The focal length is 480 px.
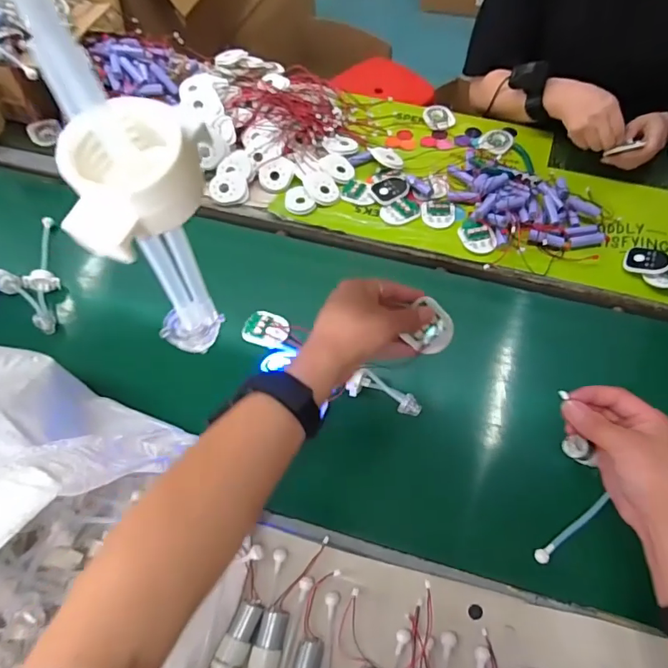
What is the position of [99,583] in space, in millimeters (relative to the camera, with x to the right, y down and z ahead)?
(-126, 139, 260)

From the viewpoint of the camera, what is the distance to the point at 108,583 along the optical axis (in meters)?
0.261

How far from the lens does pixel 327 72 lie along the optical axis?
2.121 m

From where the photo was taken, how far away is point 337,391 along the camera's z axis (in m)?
0.562

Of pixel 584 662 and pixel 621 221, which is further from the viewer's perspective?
pixel 621 221

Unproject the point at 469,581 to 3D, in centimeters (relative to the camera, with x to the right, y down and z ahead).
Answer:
(13.5, 24.6, 43.0)

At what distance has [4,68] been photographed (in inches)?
35.93

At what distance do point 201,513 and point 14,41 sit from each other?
0.925m

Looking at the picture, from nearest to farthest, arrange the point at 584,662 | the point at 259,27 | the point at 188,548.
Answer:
the point at 188,548
the point at 584,662
the point at 259,27

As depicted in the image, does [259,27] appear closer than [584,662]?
No

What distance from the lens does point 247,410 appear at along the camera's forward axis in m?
0.336

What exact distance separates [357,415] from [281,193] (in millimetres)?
370

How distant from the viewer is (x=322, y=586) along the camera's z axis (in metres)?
0.443

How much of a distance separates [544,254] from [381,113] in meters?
0.420

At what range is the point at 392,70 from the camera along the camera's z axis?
1592mm

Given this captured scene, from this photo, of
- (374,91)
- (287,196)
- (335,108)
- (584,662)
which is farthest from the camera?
(374,91)

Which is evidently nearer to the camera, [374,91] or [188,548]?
[188,548]

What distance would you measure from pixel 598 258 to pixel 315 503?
517 mm

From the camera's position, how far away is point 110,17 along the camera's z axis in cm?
98.8

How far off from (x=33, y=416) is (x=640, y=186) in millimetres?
855

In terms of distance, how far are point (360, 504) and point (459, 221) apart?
443mm

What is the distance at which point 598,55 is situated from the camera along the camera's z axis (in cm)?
83.0

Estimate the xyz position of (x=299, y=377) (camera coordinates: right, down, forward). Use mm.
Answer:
(-23, 36, 365)
